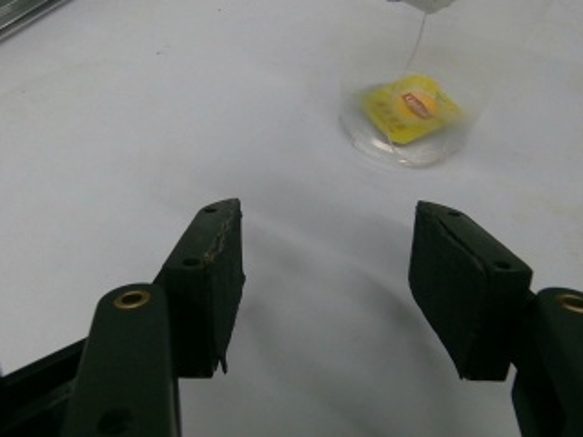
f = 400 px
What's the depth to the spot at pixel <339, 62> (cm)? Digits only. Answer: 17.5
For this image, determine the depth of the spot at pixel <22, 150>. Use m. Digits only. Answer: 0.149
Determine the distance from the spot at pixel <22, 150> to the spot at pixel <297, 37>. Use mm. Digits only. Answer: 125
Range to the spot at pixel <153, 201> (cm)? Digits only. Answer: 13.4
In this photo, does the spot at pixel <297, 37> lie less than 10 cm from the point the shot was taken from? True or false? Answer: false
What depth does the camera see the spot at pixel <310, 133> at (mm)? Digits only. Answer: 150
